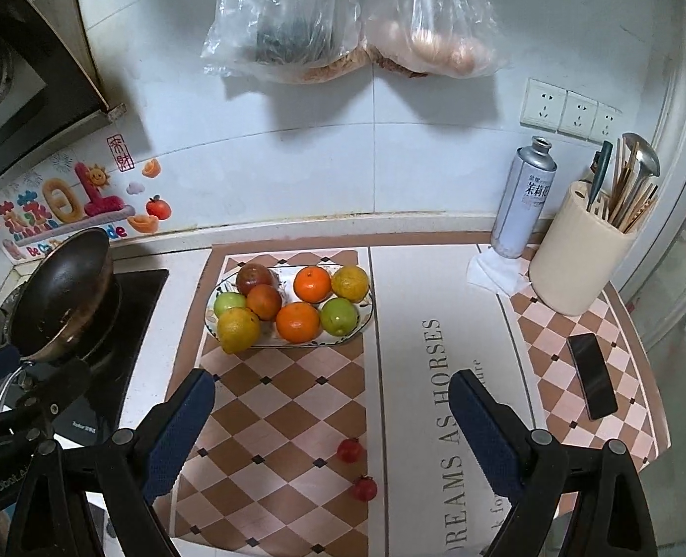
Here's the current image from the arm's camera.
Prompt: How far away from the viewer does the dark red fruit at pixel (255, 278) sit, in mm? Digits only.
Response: 471

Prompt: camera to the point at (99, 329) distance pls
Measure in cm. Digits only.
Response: 40.2

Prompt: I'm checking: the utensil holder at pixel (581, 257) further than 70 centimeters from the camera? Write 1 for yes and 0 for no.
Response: 0

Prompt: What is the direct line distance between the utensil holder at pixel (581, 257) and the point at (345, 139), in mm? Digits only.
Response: 432

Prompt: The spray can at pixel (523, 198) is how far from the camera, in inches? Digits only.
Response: 18.0

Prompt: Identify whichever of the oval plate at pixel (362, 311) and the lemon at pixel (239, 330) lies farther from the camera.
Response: oval plate

